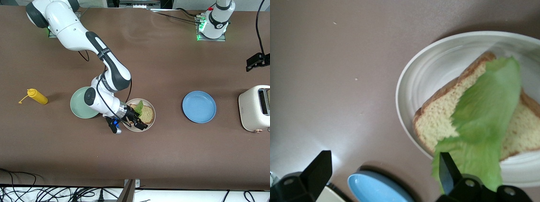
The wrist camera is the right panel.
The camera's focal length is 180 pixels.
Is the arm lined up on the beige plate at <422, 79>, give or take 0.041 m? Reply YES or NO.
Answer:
NO
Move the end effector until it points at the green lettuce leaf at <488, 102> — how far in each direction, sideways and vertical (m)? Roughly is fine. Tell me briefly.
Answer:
0.08 m to the right and 0.05 m up.
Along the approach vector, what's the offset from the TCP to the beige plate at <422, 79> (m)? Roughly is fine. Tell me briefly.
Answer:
About 0.06 m.
